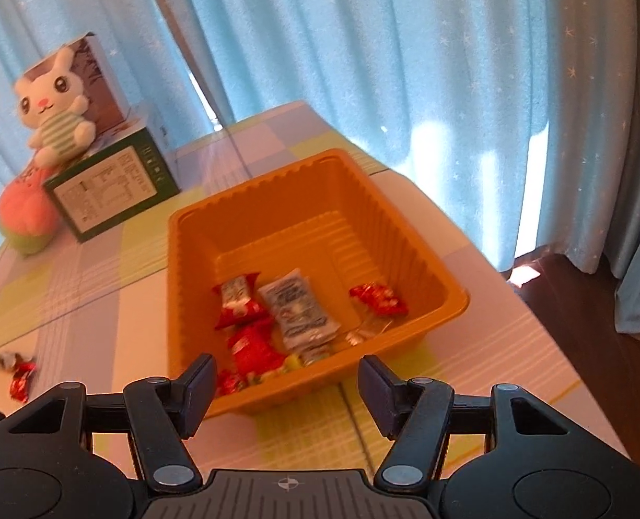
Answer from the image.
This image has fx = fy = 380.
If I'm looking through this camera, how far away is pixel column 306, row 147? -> 61.5cm
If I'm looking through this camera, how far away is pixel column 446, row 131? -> 91.2cm
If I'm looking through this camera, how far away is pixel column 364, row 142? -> 91.7cm
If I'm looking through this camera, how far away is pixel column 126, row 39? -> 65.1cm
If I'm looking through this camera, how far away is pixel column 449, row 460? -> 22.8cm
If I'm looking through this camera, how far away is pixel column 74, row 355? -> 39.3cm
